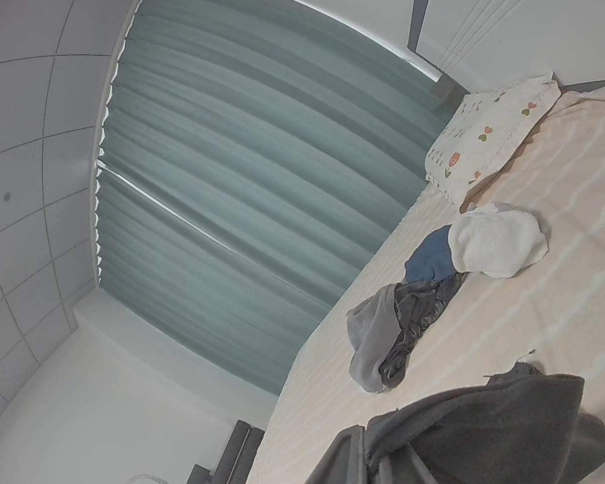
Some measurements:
In three-dimensional space, how far apart are the point at [305, 107] and the point at [126, 316] (feet)? Answer in JSON.
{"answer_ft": 10}
Is the camera more than 1.2 ft away from the point at [404, 288]? Answer in JSON.
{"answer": true}
What depth does the camera see the point at [126, 316] at (feet)? Answer in JSON.
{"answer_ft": 9}
Work out how far the point at [204, 295] is from the camera's viewpoint. [feet] Answer in JSON.
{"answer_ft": 8}
Out of the point at [305, 107] and the point at [533, 275], which one is the farther away? Answer in JSON.
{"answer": "point at [305, 107]"}
For this image, determine the depth of the point at [371, 162]. [feet] Answer in JSON.
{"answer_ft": 5}
Using depth, how far is the point at [204, 295] from the point at [371, 162] (feet)? Answer in JSON.
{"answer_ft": 6}
Now find how far the point at [583, 302] is from the point at [404, 288]. [feet] Answer in JSON.
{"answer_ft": 1}
